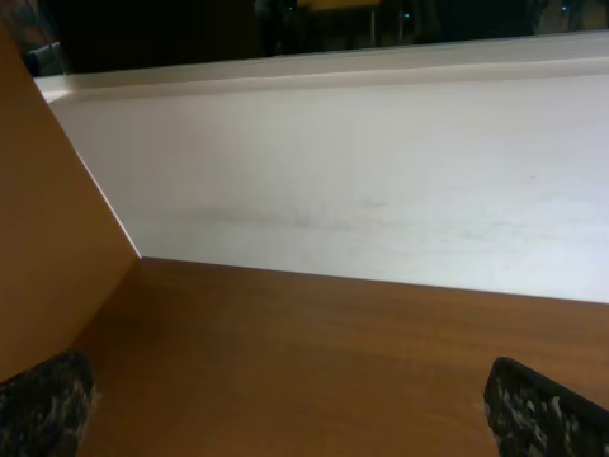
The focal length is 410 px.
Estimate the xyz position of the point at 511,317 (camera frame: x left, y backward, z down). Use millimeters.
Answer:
(-326, -649, 141)

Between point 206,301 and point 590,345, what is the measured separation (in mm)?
628

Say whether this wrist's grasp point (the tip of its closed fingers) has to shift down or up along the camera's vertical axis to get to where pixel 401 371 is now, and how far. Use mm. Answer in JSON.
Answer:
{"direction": "down", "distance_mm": 177}

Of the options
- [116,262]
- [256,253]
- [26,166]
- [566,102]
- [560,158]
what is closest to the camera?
[566,102]

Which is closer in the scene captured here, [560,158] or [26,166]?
[560,158]

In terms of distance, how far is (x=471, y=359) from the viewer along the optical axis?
0.605 meters

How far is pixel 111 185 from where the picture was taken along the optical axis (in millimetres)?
791

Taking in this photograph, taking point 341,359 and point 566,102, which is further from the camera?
point 341,359

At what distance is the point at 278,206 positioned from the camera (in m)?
0.703

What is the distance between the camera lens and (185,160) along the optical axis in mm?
694

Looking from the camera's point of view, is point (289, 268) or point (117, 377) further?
point (289, 268)

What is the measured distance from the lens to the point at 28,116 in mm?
661

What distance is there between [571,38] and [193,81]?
0.489 meters

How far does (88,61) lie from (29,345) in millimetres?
515

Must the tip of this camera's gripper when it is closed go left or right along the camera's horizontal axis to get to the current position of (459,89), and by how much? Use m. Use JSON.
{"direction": "right", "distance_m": 0.189}

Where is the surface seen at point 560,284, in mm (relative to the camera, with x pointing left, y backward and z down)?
(-399, -645, 88)

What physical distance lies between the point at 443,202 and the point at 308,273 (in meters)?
0.299

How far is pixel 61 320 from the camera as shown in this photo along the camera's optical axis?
28.62 inches

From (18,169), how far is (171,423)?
46.6 cm

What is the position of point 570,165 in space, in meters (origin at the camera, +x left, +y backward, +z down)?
(-0.334, -0.519, -0.079)

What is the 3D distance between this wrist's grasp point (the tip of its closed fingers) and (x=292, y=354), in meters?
0.588

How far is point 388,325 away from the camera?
67.4cm

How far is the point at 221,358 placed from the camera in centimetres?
67.5

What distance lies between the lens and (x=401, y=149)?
56.9 centimetres

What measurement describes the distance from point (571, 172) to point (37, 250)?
31.89 inches

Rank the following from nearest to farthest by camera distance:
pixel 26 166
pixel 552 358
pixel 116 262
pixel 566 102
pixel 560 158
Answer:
pixel 566 102
pixel 560 158
pixel 552 358
pixel 26 166
pixel 116 262

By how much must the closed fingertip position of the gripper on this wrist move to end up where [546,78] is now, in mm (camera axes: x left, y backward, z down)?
(-273, -367, -203)
